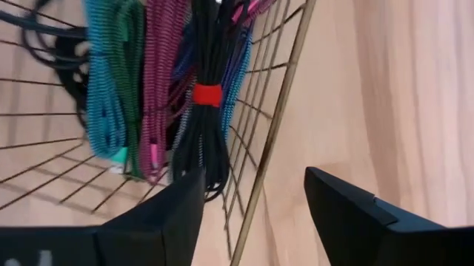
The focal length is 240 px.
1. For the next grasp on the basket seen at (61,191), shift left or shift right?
That's left.
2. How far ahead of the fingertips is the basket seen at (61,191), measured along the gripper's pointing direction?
I'd say 6in.
